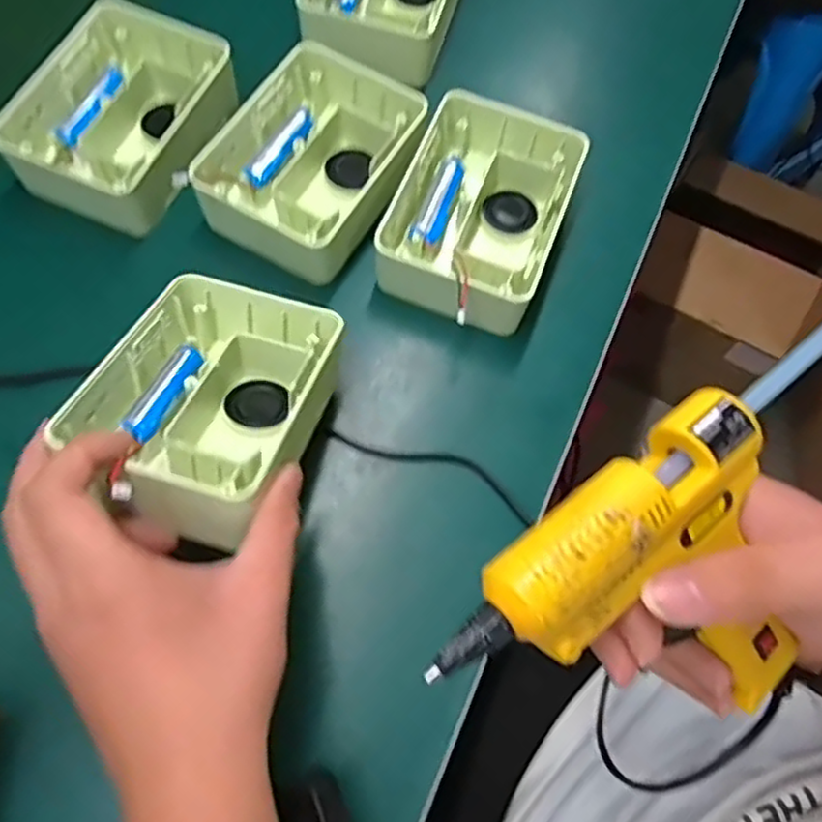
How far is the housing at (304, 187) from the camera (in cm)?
47.9
